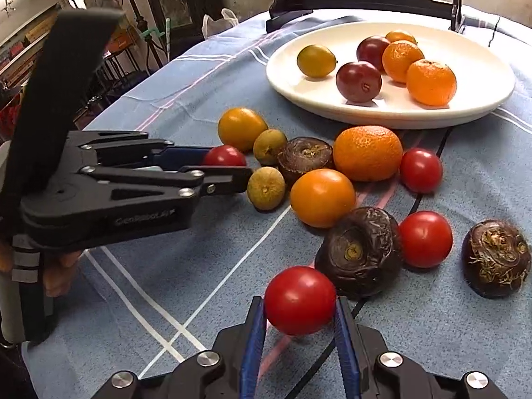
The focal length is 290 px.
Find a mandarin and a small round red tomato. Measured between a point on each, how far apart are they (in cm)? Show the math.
Mandarin: at (404, 53), depth ≈ 22.0 cm
Small round red tomato: at (299, 296), depth ≈ 11.0 cm
Gap across the image ≈ 21.5 cm
Depth gap = 22.0 - 11.0 = 11.0 cm
Distance = sqrt(gap across the image^2 + depth gap^2) = sqrt(21.5^2 + 11.0^2) = 24.2 cm
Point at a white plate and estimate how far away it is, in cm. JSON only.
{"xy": [485, 76], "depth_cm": 22.4}
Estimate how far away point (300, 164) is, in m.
0.185
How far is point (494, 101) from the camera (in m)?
0.165
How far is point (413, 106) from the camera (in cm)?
21.9
